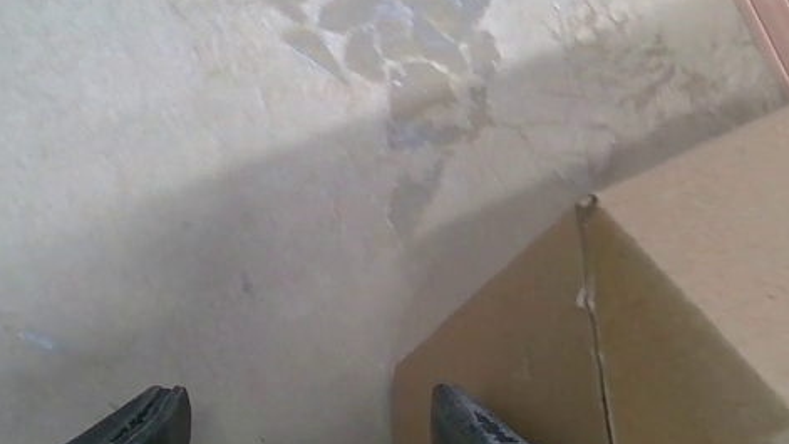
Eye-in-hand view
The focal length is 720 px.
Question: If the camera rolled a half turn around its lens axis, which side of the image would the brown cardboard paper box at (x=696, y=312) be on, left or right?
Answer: Left.

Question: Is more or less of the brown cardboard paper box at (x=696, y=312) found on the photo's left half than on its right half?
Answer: Less.

